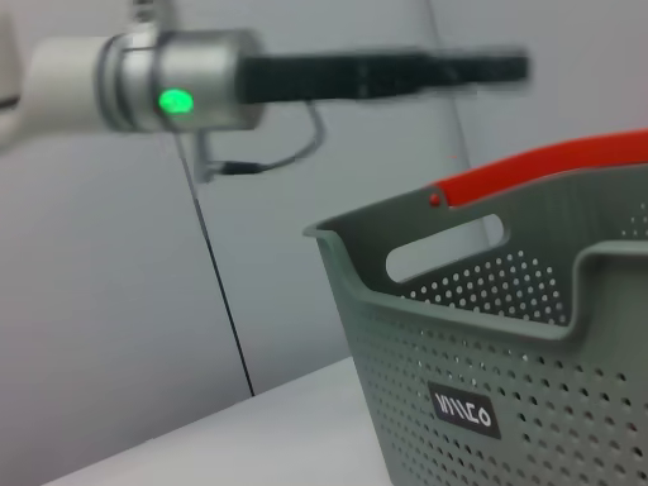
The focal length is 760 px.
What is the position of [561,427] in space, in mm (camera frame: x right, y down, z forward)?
(97, 76, 320)

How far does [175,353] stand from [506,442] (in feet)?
1.914

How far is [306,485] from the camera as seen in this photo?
0.567m

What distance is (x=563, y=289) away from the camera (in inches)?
24.45

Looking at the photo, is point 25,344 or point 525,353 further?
point 25,344

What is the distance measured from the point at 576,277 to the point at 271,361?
2.188 feet

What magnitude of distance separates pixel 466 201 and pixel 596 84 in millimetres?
184

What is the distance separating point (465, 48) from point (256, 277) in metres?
0.351

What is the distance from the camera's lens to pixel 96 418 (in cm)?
86.8

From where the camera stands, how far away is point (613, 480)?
11.95 inches

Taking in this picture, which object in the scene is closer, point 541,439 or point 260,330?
point 541,439

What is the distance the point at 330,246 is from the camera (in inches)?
18.05

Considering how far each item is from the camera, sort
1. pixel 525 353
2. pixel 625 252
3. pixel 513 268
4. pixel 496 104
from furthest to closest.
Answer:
pixel 496 104, pixel 513 268, pixel 525 353, pixel 625 252

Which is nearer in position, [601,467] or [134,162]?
[601,467]

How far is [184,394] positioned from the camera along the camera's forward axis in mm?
890

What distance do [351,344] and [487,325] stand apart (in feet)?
0.543

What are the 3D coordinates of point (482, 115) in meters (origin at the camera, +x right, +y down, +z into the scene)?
(0.178, -0.143, 0.859)

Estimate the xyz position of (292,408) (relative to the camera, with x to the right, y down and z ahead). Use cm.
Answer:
(-2.9, 15.5, 72.5)

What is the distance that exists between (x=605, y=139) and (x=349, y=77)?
26.4 centimetres

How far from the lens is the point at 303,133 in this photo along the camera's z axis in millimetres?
885

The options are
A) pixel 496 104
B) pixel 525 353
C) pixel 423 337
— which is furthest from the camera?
pixel 496 104

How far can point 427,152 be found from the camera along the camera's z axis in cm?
92.7

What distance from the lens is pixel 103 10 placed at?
2.665 ft
